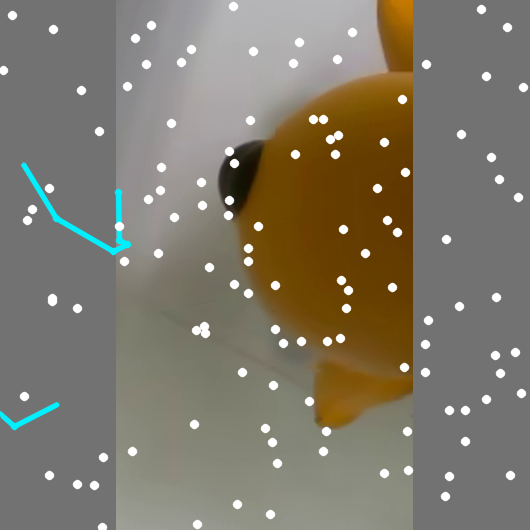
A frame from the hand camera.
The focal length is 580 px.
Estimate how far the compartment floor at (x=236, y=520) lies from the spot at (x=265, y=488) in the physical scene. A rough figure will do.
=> Roughly 2 centimeters.
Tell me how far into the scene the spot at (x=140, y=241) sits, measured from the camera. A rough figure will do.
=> Roughly 21 centimeters.
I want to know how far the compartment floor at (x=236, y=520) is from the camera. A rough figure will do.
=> Roughly 21 centimeters.
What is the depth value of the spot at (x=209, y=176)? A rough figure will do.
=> Roughly 20 centimeters.
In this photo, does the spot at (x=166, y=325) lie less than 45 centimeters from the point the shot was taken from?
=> Yes.
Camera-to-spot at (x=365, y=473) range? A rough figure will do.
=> Roughly 19 centimeters.
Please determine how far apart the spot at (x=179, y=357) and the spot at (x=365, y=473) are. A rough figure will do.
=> Roughly 8 centimeters.
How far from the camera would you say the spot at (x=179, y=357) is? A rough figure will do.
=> Roughly 21 centimeters.
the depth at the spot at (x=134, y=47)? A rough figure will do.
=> Roughly 21 centimeters.
